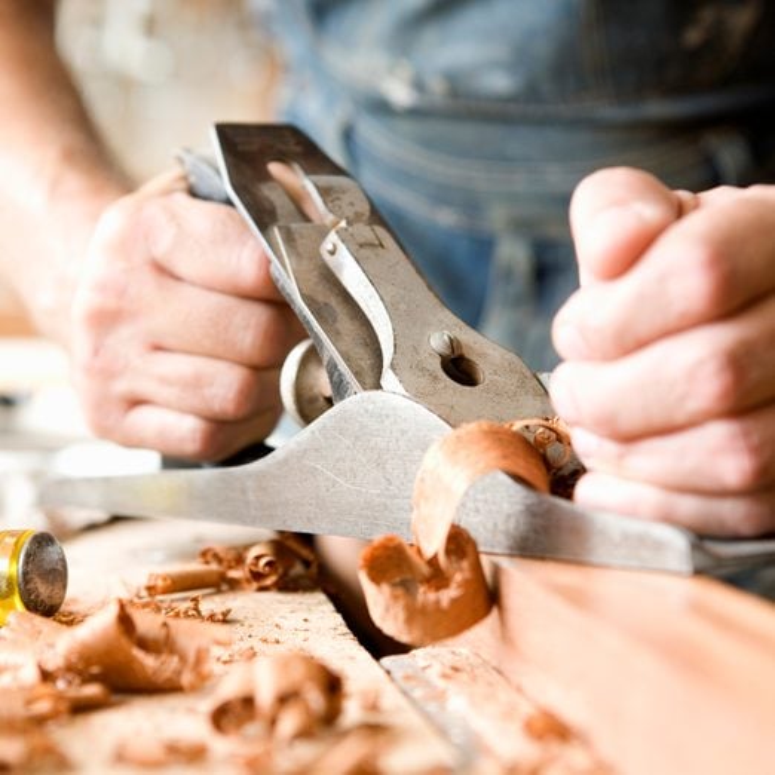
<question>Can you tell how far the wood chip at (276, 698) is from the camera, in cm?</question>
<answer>About 53.4 centimetres.</answer>
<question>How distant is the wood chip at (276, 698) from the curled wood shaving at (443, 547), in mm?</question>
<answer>Just about 86 millimetres.</answer>
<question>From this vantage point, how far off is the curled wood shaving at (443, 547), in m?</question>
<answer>Around 0.593 metres.</answer>
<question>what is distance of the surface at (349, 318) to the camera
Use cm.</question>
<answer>It's roughly 77.4 centimetres from the lens.</answer>
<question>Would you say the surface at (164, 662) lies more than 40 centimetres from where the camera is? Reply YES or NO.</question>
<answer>YES.</answer>
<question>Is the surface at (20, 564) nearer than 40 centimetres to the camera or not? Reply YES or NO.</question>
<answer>NO.</answer>
